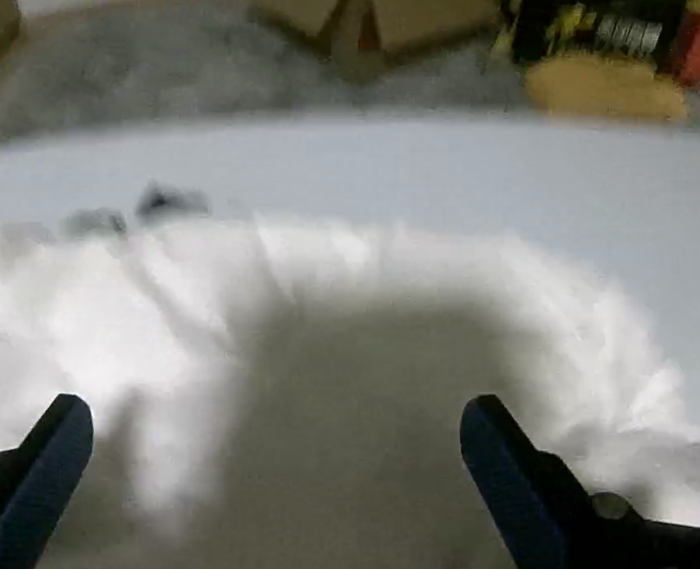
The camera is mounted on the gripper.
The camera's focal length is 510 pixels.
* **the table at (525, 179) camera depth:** 30.5 cm.
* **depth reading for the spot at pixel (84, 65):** 104.4 cm.
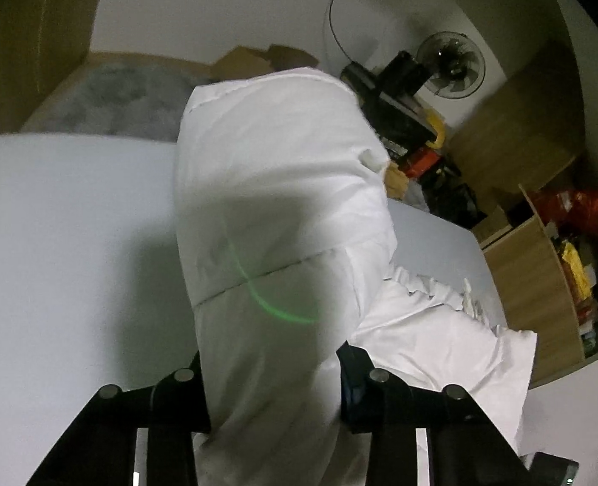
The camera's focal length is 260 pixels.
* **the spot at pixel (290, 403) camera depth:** 6.9 cm.
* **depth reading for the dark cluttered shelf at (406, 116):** 115.4 cm.
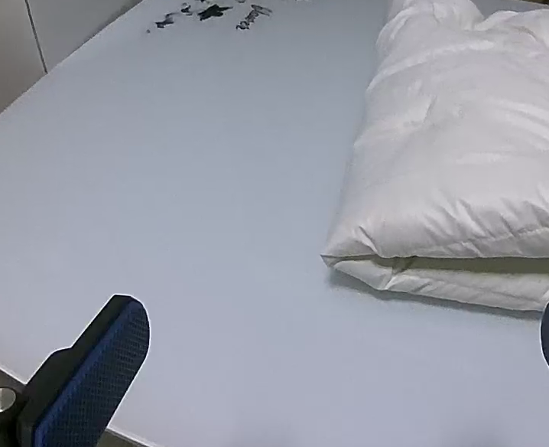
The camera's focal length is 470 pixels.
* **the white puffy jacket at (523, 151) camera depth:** 26.7 cm.
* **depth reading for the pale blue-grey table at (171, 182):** 39.9 cm.
